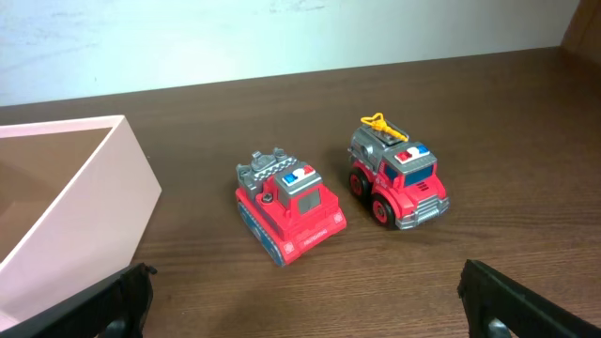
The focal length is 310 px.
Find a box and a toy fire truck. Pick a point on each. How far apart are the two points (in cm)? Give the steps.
Box: pixel (80, 189), depth ≈ 22.4 cm
Toy fire truck: pixel (291, 212), depth ≈ 23.7 cm
Difference in the image plane ≈ 15.8 cm
Depth difference = 23.7 - 22.4 = 1.3 cm
Straight-line distance = √(difference in the image plane² + depth difference²) = √(15.8² + 1.3²) = 15.9 cm
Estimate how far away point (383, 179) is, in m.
0.28
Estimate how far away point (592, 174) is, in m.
0.33
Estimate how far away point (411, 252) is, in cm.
27.1
